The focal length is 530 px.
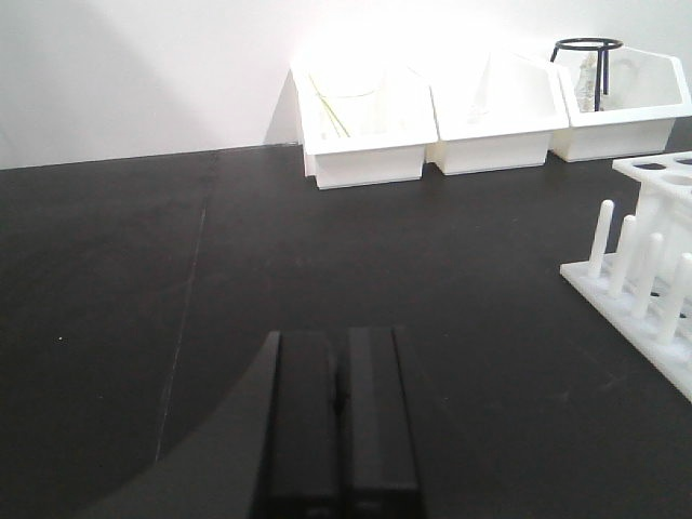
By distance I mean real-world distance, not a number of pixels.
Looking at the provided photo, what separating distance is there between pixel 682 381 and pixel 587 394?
0.058 metres

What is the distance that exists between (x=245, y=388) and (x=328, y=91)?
0.743 meters

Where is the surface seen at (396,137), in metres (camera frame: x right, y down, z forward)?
(0.073, -0.112, 0.608)

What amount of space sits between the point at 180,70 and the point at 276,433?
0.765 m

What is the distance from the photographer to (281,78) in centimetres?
79.0

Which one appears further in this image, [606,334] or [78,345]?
[78,345]

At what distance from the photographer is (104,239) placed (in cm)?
56.5

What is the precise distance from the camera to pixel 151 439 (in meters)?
0.320

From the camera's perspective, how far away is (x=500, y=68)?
0.767m

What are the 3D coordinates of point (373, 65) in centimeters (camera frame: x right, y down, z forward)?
(6.0, -25.2, 78.6)

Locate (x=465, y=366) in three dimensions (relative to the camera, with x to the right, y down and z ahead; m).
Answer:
(0.089, 0.088, 0.357)

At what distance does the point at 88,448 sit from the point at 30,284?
0.232 meters

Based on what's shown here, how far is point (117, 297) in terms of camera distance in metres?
0.461

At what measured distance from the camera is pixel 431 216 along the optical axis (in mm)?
562

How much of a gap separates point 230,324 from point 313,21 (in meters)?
0.511

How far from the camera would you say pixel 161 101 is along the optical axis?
0.783 m

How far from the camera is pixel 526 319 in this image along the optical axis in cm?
39.8

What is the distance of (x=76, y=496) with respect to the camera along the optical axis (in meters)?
0.288

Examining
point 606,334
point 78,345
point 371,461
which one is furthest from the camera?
point 78,345

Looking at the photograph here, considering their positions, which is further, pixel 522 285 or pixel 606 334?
pixel 522 285

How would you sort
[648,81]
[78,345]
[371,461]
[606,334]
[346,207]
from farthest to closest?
[648,81]
[346,207]
[78,345]
[606,334]
[371,461]

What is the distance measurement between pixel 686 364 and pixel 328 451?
341mm

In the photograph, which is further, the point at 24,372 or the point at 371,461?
the point at 24,372
